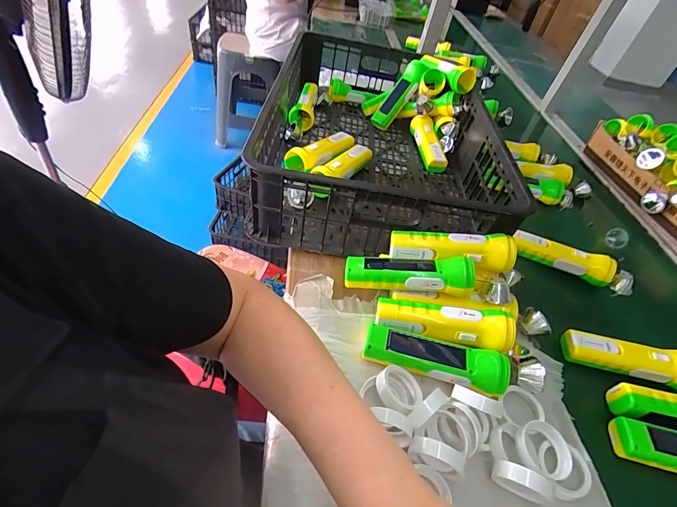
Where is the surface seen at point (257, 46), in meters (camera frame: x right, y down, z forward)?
(-0.266, -0.679, 1.173)

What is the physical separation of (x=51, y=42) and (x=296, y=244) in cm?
65.7

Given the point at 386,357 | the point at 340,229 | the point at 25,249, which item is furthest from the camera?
the point at 340,229

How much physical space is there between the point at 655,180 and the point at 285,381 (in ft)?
2.40

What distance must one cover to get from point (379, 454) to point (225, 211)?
47.64 inches

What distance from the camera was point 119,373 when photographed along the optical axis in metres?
0.19

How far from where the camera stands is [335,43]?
664 mm

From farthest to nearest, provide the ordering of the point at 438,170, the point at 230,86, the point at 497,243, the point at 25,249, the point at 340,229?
the point at 230,86
the point at 438,170
the point at 340,229
the point at 497,243
the point at 25,249

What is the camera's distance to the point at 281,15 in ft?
3.32

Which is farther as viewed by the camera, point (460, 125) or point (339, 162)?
point (460, 125)

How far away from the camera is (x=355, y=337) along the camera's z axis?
0.44 m

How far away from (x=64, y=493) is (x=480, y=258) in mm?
436

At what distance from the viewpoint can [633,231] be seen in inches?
26.88

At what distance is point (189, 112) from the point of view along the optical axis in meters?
1.72

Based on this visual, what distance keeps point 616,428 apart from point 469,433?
0.594 feet

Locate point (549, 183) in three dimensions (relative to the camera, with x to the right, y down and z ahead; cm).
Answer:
(38.2, -12.8, 64.6)

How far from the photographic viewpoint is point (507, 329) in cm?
40.9

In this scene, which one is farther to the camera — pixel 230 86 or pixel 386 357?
pixel 230 86

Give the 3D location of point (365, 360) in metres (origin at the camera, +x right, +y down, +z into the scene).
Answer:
(0.032, 0.126, 0.422)

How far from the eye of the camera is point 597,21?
0.81 meters

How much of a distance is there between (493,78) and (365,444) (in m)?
0.96

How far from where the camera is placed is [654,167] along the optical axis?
0.64 m

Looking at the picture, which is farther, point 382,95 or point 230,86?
point 230,86
